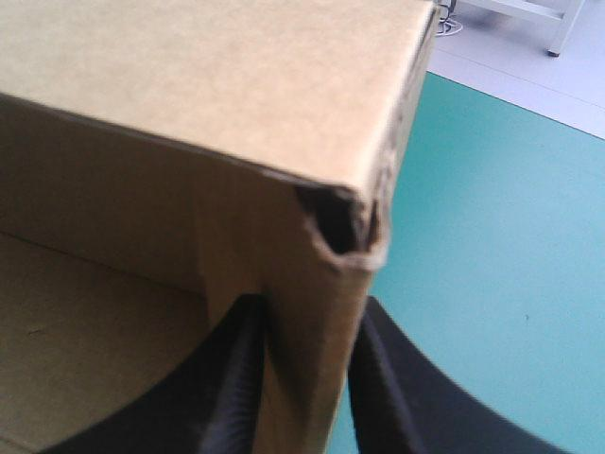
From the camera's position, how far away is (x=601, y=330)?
0.897 feet

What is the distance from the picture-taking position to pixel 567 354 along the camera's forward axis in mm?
263

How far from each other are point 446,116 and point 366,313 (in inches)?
14.03

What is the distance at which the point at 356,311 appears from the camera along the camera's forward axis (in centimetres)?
9.2

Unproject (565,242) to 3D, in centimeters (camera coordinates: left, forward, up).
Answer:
(-18.0, 32.1, -2.6)

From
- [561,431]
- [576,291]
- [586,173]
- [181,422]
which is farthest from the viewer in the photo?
[586,173]

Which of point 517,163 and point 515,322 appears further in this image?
point 517,163

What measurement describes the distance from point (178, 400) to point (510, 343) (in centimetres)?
24.2

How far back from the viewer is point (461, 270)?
0.301 meters

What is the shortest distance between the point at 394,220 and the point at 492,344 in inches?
4.06

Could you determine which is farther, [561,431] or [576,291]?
[576,291]

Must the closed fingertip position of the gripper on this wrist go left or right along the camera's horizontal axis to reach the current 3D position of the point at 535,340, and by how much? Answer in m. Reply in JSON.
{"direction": "right", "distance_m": 0.132}

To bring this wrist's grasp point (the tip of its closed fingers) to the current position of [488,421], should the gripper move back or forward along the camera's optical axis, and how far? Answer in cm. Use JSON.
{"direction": "back", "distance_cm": 5.4}

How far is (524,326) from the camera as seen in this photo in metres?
0.274

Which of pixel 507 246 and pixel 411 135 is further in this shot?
pixel 411 135

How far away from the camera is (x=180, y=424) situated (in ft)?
0.215

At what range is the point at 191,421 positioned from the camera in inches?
2.61

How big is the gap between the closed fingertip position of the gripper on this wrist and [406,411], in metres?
0.054

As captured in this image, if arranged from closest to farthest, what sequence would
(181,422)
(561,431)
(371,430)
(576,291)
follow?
(181,422)
(371,430)
(561,431)
(576,291)

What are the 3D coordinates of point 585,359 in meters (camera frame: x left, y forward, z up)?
(-0.157, 0.260, -0.086)

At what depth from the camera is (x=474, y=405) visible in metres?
0.073

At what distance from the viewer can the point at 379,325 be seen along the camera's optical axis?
3.95 inches

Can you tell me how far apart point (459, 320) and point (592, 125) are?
165.6cm

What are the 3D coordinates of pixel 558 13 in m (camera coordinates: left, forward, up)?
(-1.104, 2.027, 0.823)

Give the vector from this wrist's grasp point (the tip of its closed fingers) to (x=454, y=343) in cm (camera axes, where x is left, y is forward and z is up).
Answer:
(-8.4, 14.2, -4.6)

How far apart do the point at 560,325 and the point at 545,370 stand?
33mm
